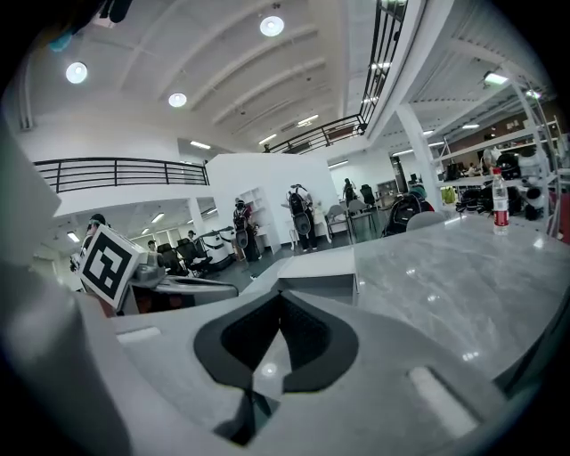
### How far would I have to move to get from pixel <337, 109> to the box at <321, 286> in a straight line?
~8.56 m

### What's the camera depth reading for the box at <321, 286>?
~0.37 m

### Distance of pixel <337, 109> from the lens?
~5.49 m

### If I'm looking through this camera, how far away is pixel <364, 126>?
~3.78 m

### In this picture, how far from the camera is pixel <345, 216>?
~2.88 m

